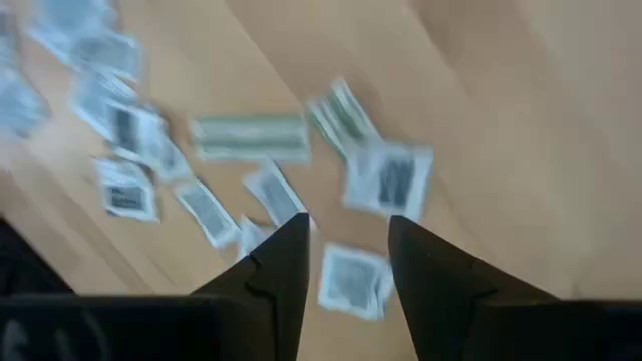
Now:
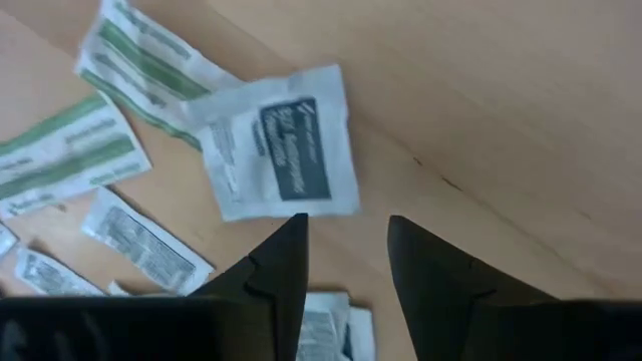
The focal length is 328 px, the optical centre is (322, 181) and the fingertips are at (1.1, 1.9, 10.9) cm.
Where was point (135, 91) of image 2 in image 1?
[330, 129]
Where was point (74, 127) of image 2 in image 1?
[274, 127]
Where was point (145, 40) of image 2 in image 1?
[349, 108]
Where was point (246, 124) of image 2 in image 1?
[377, 161]
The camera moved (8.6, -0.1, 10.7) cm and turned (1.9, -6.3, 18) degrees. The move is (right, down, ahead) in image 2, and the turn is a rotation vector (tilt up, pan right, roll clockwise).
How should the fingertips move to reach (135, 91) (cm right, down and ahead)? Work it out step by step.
Match in image 1: (330, 129)
Lens distortion: small
Without the rotation = (330, 129) rotated by (-1.9, 6.3, -18) degrees = (351, 134)
Disparity in x = 351 - 135 = 216 px
Pixels from centre = 351 - 322 = 29 px
Depth = (focal length × move right - pixels from centre × move ahead) / disparity = (328 × 8.6 - 29 × 10.7) / 216 = (2820.8 - 310.3) / 216 = 2510.5 / 216 = 11.6 cm
Right of the camera = (x - centre x) × depth / focal length = (135 - 322) × 11.6 / 328 = -6.6 cm
Down from the camera = (y - centre y) × depth / focal length = (91 - 181) × 11.6 / 328 = -3.2 cm
Offset = (right, down, depth) - fingertips = (-6.6, -3.2, 11.6) - (1.1, 1.9, 10.9) = (-7.7, -5.1, 0.7) cm
Between the fingers? no
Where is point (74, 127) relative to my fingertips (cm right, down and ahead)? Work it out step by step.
Match in image 1: (274, 127)
Lens distortion: small
Without the rotation = (274, 127) rotated by (-1.9, 6.3, -18) degrees = (298, 150)
Disparity in x = 298 - 74 = 224 px
Pixels from centre = 298 - 322 = -24 px
Depth = (focal length × move right - pixels from centre × move ahead) / disparity = (328 × 8.6 - (-24) × 10.7) / 224 = (2820.8 - (-256.8)) / 224 = 3077.6 / 224 = 13.7 cm
Right of the camera ≈ -10.5 cm
Down from the camera ≈ -2.3 cm
Offset = (right, down, depth) - fingertips = (-10.5, -2.3, 13.7) - (1.1, 1.9, 10.9) = (-11.6, -4.2, 2.8) cm
Between the fingers? no
